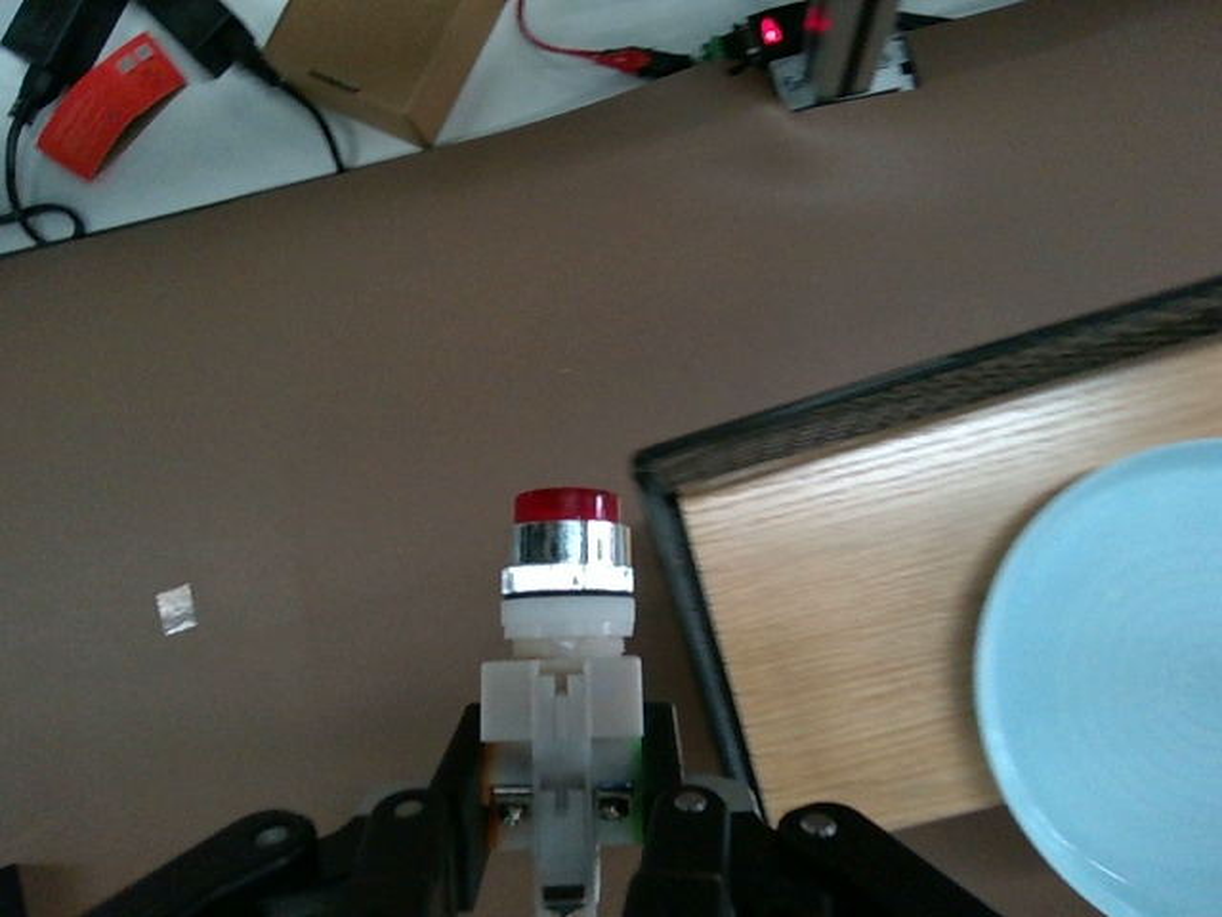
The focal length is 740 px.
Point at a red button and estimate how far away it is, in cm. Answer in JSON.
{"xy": [554, 505], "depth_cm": 14.7}
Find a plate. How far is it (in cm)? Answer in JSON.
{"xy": [1100, 625], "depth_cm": 27.6}
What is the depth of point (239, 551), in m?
0.501
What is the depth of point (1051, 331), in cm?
27.1
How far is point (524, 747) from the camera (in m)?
0.139
